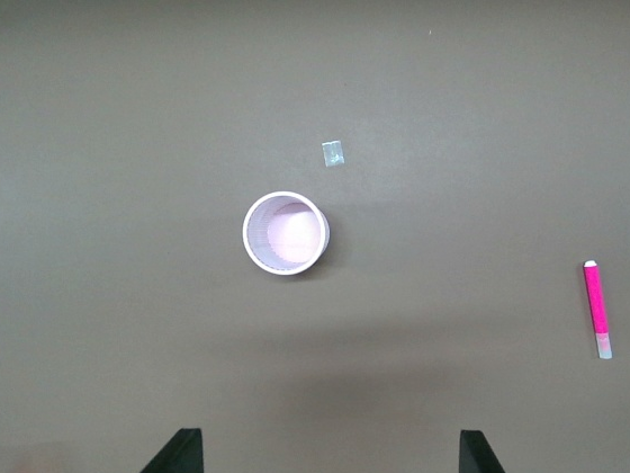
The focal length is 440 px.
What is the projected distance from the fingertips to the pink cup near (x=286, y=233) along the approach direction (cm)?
39.4

